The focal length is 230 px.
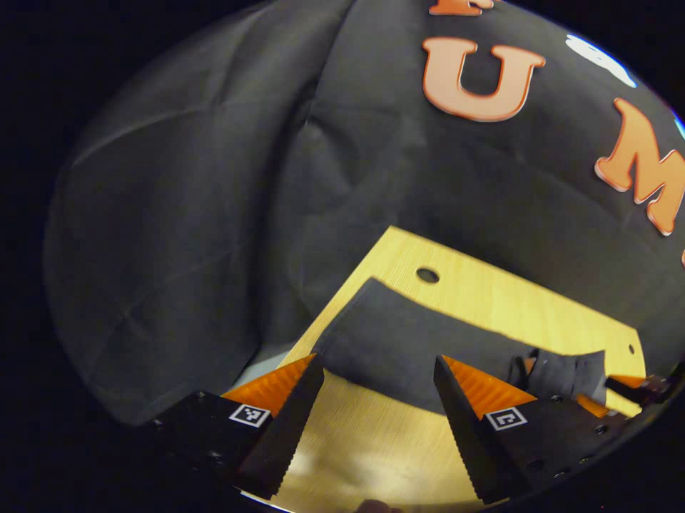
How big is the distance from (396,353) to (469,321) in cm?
18.3

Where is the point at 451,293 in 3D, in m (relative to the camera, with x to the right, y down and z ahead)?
(0.245, 0.095, 0.469)

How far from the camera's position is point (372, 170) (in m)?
0.588

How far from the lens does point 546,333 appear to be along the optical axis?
351 millimetres

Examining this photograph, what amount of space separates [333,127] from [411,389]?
0.695 metres

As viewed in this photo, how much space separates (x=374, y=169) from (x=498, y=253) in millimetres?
436

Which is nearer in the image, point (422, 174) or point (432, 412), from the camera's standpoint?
point (432, 412)

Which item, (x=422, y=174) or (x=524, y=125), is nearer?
(x=524, y=125)

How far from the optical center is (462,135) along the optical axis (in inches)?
16.33

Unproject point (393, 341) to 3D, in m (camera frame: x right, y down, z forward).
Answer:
(0.085, 0.169, 0.364)

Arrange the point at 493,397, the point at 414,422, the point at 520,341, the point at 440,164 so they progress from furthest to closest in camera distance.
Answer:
the point at 440,164 → the point at 520,341 → the point at 414,422 → the point at 493,397

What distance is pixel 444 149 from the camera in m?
0.462

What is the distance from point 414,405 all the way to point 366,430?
8.8 centimetres

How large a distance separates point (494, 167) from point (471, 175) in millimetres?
64

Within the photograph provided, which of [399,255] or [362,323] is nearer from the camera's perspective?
[362,323]

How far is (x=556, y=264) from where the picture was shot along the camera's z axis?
1.412ft

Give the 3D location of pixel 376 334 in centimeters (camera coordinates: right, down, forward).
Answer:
(5.6, 15.5, 37.4)

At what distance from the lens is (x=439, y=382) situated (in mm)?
118

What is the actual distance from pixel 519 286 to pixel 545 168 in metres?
0.374

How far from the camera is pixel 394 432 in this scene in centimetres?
23.0

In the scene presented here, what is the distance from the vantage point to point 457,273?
1.719 feet

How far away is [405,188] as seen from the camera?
58.1cm

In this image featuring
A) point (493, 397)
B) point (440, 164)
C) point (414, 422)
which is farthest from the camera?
point (440, 164)
